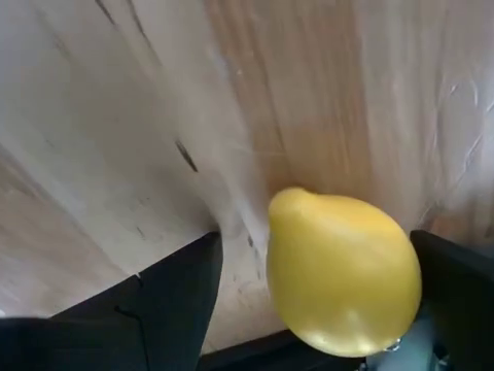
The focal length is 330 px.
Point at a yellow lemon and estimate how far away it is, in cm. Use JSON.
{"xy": [343, 273], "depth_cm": 8.5}
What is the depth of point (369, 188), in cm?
10.8
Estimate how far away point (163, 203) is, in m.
0.095
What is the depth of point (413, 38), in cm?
7.9
